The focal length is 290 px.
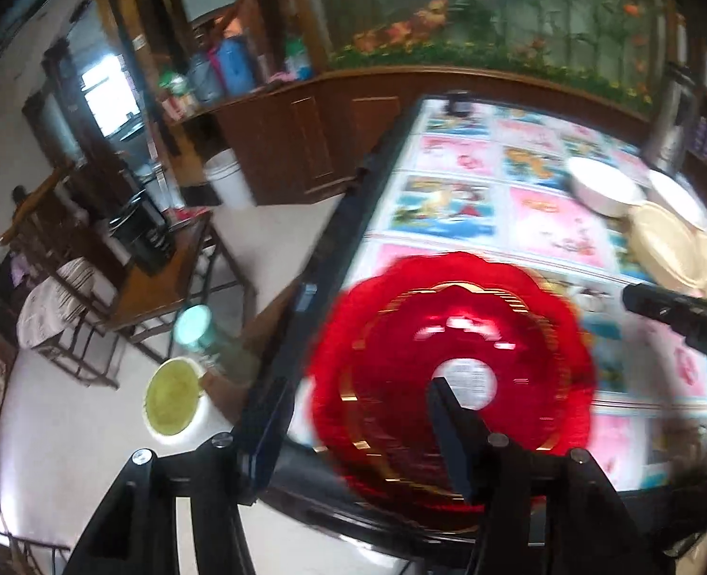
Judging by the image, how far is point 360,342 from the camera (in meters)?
0.21

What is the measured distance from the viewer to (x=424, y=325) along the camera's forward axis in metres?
0.23

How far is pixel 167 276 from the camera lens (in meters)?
0.79

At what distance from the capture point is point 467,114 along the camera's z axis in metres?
0.53

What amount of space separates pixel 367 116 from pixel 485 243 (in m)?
1.30

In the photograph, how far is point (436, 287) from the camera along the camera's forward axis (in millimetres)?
227

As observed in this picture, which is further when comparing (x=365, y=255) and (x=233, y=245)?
(x=233, y=245)

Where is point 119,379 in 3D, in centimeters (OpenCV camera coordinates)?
(-128.0, 46.9, 115.7)

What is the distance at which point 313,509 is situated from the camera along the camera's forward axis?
16.8 centimetres

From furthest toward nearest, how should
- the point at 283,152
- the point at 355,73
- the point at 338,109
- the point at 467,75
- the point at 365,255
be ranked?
the point at 283,152
the point at 338,109
the point at 355,73
the point at 467,75
the point at 365,255

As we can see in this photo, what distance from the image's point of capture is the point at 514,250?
0.922ft

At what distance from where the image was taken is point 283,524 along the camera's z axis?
68.2cm

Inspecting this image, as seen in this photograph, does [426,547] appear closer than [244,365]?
Yes

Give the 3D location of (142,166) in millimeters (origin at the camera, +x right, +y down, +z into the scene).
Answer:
(-2774, -1651, 2887)

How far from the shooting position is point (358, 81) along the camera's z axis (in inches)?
45.32

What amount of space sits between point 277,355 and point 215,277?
1282mm

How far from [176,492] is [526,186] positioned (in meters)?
0.46

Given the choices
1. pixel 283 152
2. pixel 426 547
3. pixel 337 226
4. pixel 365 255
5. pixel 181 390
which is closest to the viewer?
pixel 426 547

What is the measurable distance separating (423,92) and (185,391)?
1481mm

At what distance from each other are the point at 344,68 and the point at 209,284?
3.844 feet

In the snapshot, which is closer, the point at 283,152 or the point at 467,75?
the point at 467,75

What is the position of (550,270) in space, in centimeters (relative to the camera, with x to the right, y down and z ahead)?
(20.6, -2.1, 25.7)

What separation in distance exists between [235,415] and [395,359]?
0.42m
